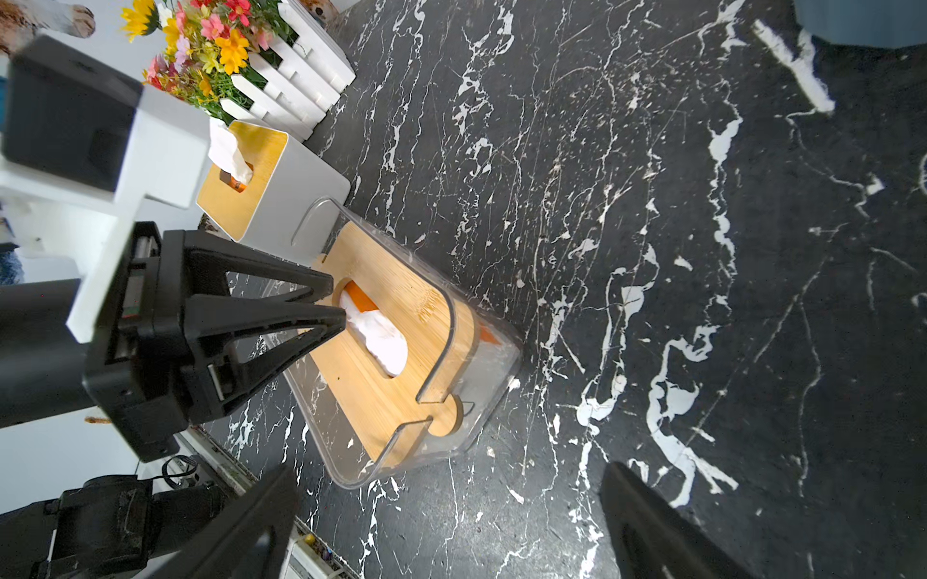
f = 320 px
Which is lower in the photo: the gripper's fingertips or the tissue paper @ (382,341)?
The gripper's fingertips are lower in the photo.
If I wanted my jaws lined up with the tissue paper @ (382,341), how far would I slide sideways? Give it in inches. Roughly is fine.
Roughly 2 inches left.
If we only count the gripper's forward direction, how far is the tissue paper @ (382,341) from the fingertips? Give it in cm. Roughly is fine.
Approx. 13 centimeters.
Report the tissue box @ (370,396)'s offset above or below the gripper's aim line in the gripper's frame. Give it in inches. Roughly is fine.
It's 3 inches down.
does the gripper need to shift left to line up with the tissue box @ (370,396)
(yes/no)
yes
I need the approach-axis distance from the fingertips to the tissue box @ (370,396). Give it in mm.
Roughly 107 millimeters.
